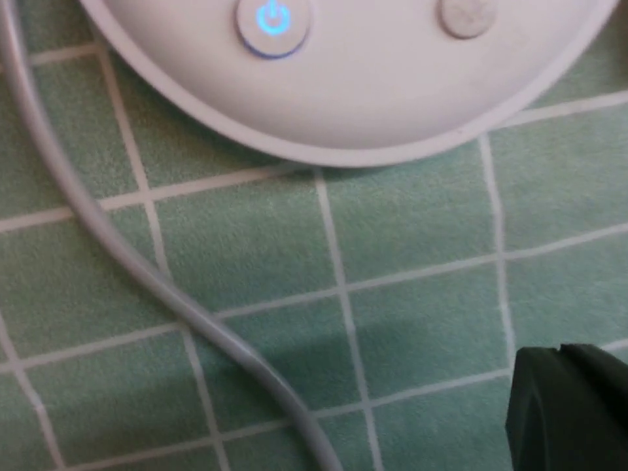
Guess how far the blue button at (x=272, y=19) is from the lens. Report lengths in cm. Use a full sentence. The range from the camera to the blue button at (x=272, y=19) is 12.5 cm.
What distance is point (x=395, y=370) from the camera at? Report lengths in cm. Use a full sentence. From the lens, point (x=395, y=370) is about 18.6 cm away.
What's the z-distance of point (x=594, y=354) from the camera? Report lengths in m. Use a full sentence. The camera is separated from point (x=594, y=354) by 0.106 m.
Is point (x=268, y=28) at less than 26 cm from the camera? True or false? true
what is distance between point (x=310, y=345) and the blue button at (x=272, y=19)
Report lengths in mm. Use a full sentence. The direct distance between point (x=310, y=345) and the blue button at (x=272, y=19) works out to 97 mm.
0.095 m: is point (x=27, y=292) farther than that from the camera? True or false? true
